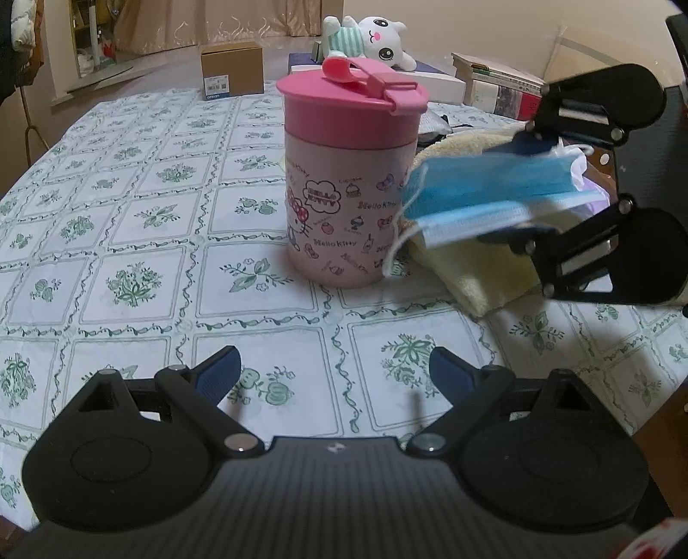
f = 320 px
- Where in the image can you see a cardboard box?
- column 232, row 72
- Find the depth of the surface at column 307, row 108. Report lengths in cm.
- It's 14.8 centimetres away.
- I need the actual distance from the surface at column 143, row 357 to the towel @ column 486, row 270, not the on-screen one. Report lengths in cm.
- approx 23.6 centimetres
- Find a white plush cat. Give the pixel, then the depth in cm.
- column 374, row 41, 48.1 centimetres
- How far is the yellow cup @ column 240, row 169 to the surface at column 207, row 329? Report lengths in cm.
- I don't see a yellow cup.
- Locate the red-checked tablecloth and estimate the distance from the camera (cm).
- The camera can't see the red-checked tablecloth from here.
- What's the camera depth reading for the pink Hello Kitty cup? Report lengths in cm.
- Looks like 17.0 centimetres.
